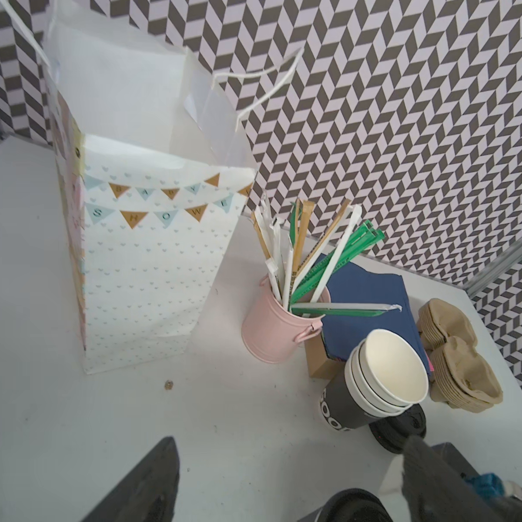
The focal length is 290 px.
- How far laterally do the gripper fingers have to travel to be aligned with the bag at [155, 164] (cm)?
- Left: 7.6 cm
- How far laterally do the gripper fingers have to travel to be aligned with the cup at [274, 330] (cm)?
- Left: 0.5 cm
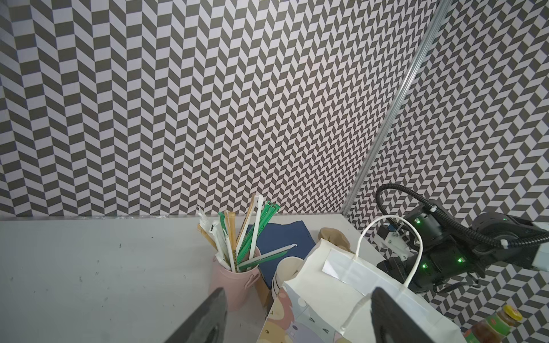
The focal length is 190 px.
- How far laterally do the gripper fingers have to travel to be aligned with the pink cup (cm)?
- Left: 10.7 cm
